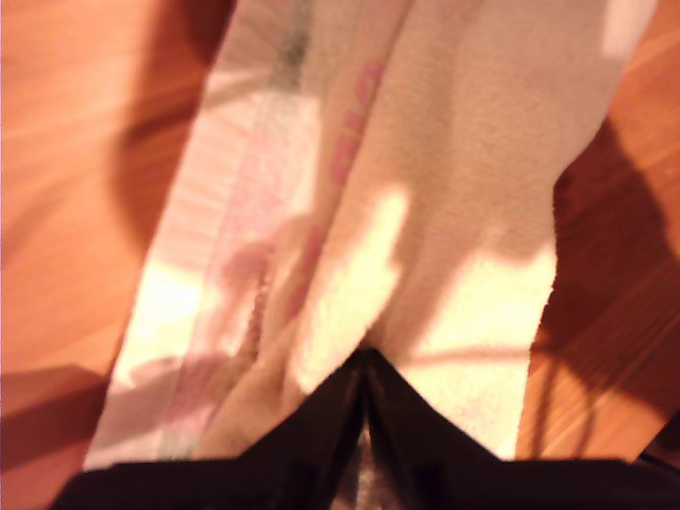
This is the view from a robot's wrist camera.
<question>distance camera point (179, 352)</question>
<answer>11.7 centimeters</answer>
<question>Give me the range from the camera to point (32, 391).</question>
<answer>10.1 centimeters</answer>
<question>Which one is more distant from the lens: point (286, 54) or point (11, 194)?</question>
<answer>point (286, 54)</answer>
